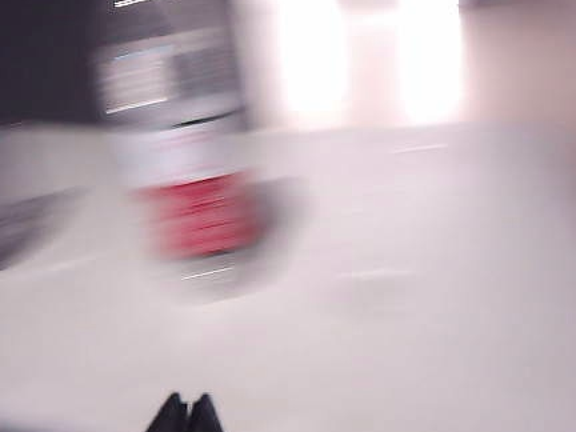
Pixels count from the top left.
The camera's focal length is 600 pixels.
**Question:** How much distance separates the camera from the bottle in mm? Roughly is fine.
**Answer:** 343 mm

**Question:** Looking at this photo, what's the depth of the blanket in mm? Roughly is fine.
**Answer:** I can't see the blanket here.

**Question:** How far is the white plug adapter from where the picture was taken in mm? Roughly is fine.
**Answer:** This image doesn't seem to have a white plug adapter in it.

